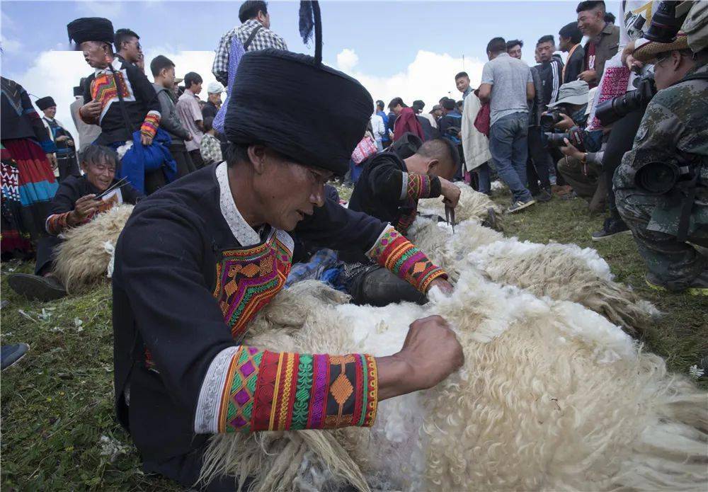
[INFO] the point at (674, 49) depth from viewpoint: 1290mm.
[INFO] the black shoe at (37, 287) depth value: 1895mm.
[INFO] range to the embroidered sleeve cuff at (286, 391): 690mm.
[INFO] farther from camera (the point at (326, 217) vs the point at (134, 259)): The point at (326, 217).
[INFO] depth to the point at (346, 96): 868mm.
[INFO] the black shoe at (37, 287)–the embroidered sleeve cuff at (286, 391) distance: 1643mm.
